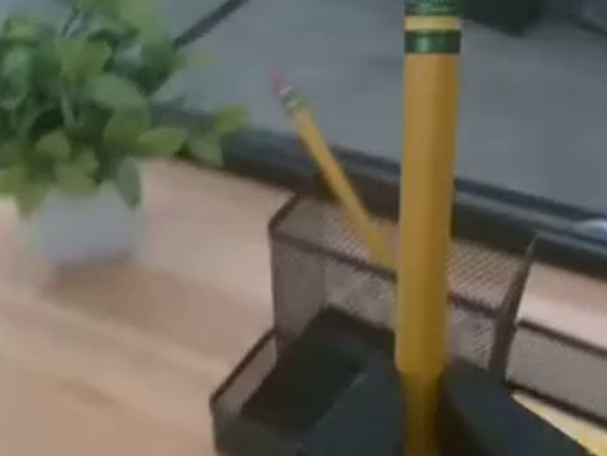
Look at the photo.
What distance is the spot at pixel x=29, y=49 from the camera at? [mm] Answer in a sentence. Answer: The camera is 340 millimeters from the spot at pixel x=29, y=49.
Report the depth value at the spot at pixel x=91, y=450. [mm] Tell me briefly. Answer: Looks like 327 millimeters.
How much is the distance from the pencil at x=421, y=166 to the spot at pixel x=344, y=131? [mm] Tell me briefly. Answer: About 2056 millimeters, straight-line.
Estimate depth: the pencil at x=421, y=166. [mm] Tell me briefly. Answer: Approximately 95 millimeters.
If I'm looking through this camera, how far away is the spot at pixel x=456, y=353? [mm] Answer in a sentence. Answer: That's 319 millimeters.
